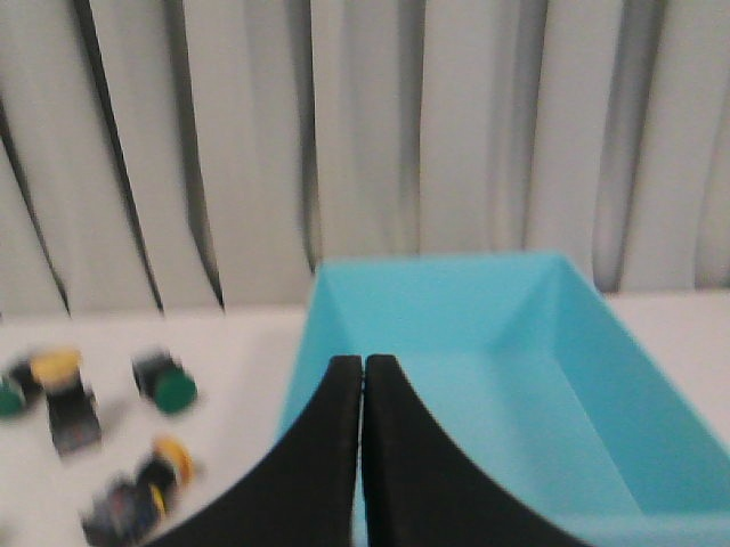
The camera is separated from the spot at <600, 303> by 445 mm.
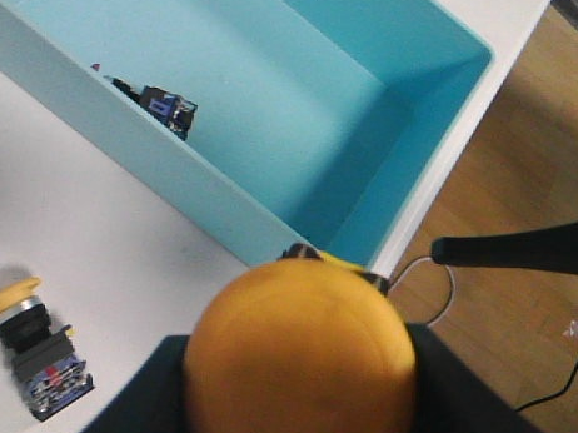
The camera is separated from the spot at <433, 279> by 1576 mm.
